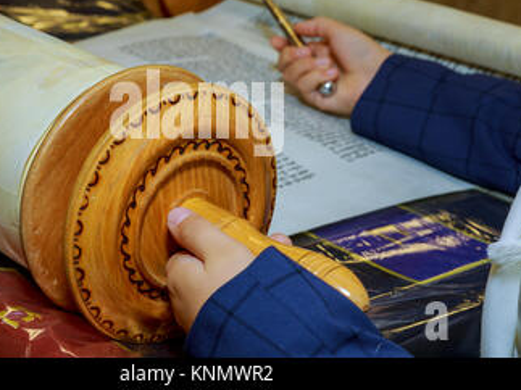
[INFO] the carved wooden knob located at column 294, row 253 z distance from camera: 93.5 centimetres
